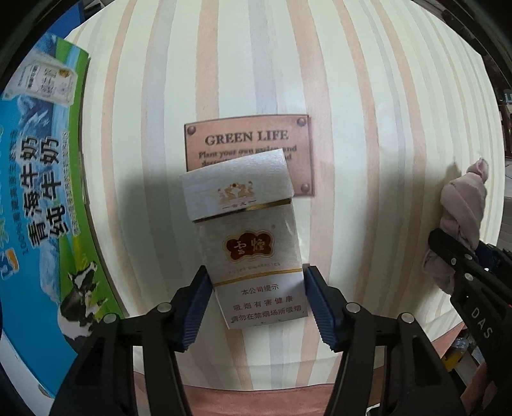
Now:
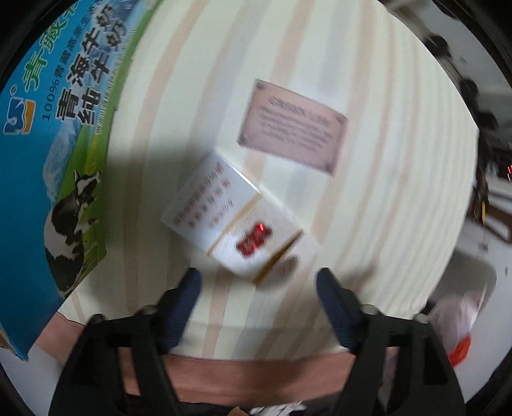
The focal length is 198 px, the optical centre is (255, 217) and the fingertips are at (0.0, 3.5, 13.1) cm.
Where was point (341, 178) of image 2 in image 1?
[329, 193]
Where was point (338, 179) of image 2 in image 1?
[324, 197]
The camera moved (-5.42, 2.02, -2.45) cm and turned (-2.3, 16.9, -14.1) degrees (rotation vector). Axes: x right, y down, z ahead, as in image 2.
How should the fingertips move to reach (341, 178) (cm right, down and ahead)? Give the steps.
In image 1: (329, 193)
Lens distortion: small
With the camera's turn undone = (329, 193) rotated by (2.3, -16.9, 14.1) degrees = (272, 197)
Shift in x = 272 − 341 = -69 px
Pixels from centre = 272 − 255 = 17 px
Depth = (focal length × move right − pixels from centre × move ahead) / shift = (198 × (-5.42) − 17 × (-2.45)) / (-69) = (-1073.16 − (-41.65)) / (-69) = -1031.51 / (-69) = 14.9 cm
Right of the camera ≈ 7.0 cm
Down from the camera ≈ -3.2 cm
Offset = (right, down, depth) − fingertips = (7.0, -3.2, 14.9) − (0.0, 3.5, 13.1) = (7.0, -6.7, 1.8) cm
Is that point where the fingertips would close? no
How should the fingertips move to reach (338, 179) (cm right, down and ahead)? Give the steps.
In image 1: (324, 197)
Lens distortion: small
With the camera's turn undone = (324, 197) rotated by (2.3, -16.9, 14.1) degrees = (267, 200)
Shift in x = 267 − 338 = -71 px
Pixels from centre = 267 − 255 = 12 px
Depth = (focal length × move right − pixels from centre × move ahead) / shift = (198 × (-5.42) − 12 × (-2.45)) / (-71) = (-1073.16 − (-29.4)) / (-71) = -1043.76 / (-71) = 14.7 cm
Right of the camera ≈ 6.6 cm
Down from the camera ≈ -3.0 cm
Offset = (right, down, depth) − fingertips = (6.6, -3.0, 14.7) − (0.0, 3.5, 13.1) = (6.6, -6.5, 1.6) cm
Is that point where the fingertips would close? no
